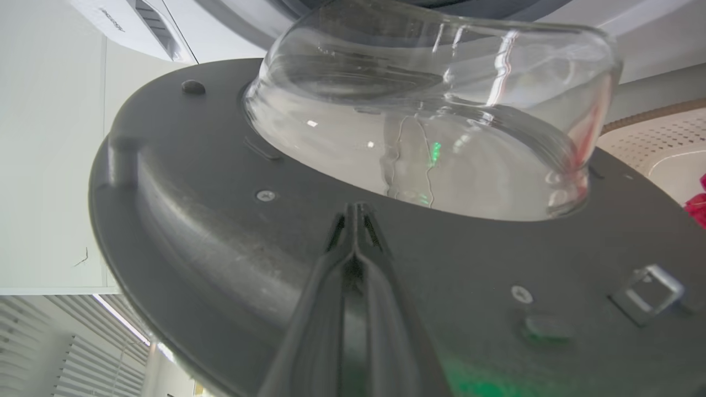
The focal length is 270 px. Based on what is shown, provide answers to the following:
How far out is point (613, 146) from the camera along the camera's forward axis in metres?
0.422

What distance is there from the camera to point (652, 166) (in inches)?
16.97

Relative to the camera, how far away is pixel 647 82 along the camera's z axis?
403 mm

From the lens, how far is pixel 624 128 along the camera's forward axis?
374 millimetres

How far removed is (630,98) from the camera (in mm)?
423

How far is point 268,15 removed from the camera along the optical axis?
32.2 cm

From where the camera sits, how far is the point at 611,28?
299mm
